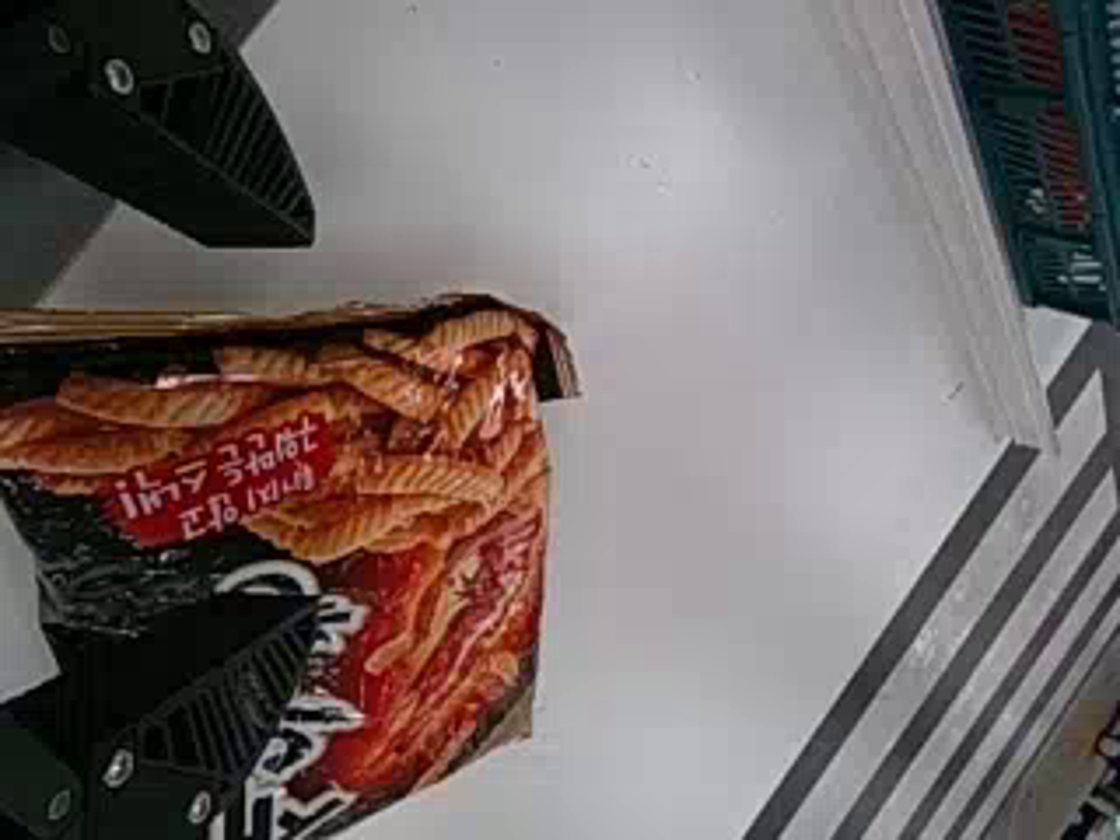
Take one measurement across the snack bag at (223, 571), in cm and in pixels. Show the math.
Physical size ≈ 14.8 cm
Edge pixels: (45, 577), (542, 563)
Apparent size = √((542 - 45)² + (577 - 563)²) = 497 px
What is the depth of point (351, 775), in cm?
25.0
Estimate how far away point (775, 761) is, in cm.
57.8
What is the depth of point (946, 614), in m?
3.006
